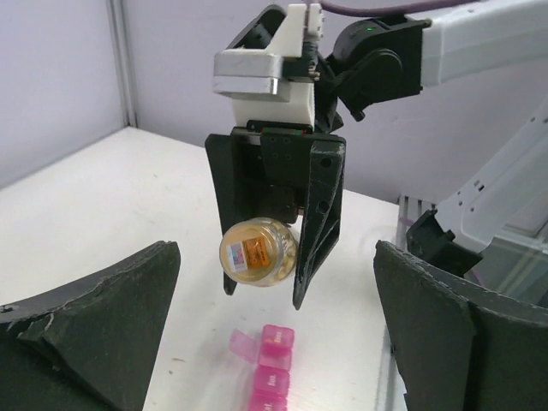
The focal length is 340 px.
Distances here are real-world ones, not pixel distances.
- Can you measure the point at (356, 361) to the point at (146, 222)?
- Roughly 40.1 cm
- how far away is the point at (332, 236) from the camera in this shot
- Roughly 28.4 cm
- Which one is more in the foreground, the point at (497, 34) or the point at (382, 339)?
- The point at (497, 34)
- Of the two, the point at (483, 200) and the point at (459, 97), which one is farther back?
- The point at (459, 97)
